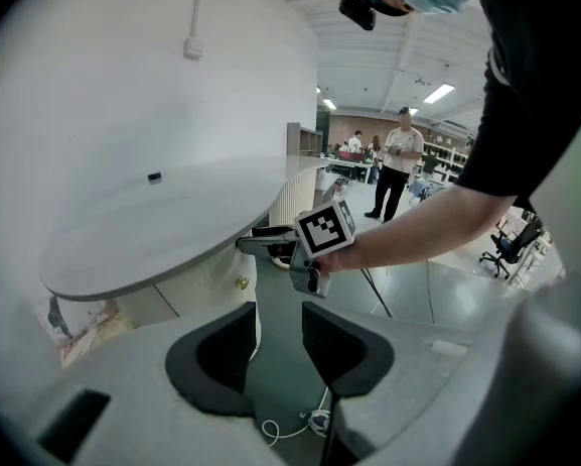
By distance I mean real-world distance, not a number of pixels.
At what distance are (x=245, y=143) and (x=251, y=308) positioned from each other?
3.461 feet

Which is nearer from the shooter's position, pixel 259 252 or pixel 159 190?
pixel 259 252

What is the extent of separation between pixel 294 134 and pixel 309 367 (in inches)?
69.01

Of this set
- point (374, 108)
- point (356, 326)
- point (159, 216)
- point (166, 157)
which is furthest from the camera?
point (374, 108)

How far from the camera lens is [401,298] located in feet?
2.934

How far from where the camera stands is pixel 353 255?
234mm

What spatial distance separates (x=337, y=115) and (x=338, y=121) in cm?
26.5

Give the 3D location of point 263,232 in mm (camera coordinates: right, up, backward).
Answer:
(-58, 1, -320)

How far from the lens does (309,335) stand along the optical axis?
9.8 cm

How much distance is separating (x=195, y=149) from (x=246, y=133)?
405mm

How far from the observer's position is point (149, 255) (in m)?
0.111

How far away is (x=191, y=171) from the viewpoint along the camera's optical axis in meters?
0.449

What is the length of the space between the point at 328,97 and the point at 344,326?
677.5cm

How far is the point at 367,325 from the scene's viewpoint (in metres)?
0.074

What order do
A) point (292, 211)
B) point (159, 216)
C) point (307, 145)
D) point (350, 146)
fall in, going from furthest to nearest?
point (350, 146), point (307, 145), point (292, 211), point (159, 216)

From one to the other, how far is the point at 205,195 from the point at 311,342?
27.2cm

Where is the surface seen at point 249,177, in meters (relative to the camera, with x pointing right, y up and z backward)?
(-0.103, 0.142, -0.361)

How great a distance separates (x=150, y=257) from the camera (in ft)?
0.358

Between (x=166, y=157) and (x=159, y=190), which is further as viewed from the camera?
(x=166, y=157)

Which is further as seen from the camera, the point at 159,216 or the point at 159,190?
the point at 159,190

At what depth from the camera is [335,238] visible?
0.200 m

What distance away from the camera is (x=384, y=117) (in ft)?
15.520

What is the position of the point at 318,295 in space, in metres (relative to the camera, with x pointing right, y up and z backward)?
(0.052, -0.113, -0.265)
